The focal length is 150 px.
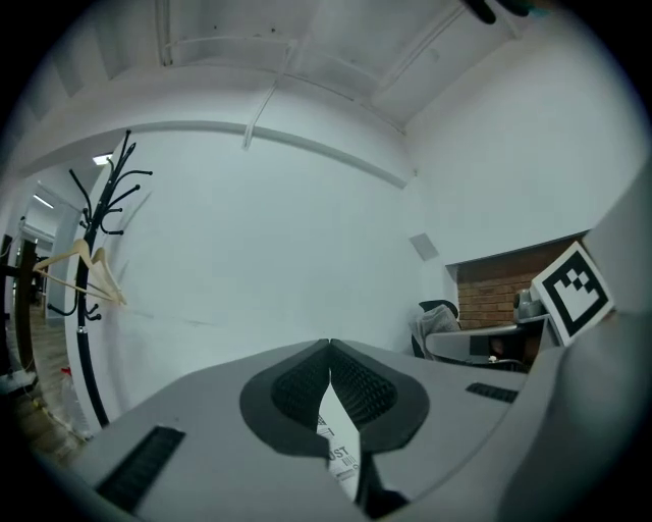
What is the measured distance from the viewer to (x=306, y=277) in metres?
0.766

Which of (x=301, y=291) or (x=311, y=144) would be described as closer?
(x=301, y=291)

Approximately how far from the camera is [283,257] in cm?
74.3

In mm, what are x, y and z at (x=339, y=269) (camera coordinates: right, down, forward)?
(67, 44, 850)

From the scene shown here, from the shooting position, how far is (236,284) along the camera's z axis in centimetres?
63.2

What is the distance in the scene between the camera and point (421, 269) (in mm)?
1152

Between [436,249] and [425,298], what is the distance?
15.75 inches

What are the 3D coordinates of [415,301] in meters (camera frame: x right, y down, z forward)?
(0.658, 0.298, 1.053)

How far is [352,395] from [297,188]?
0.955 meters

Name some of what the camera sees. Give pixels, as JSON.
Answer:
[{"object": "printed book", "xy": [341, 449]}]

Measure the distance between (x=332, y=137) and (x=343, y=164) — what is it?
240 millimetres

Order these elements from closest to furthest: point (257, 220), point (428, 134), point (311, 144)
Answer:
1. point (257, 220)
2. point (311, 144)
3. point (428, 134)

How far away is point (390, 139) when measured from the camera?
1.327 metres

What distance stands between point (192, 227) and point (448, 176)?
1.806 m

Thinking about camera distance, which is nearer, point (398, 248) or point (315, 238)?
point (315, 238)

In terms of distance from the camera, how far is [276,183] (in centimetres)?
80.8

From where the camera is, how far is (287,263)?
2.443 ft

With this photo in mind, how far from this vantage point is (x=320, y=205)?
0.890m
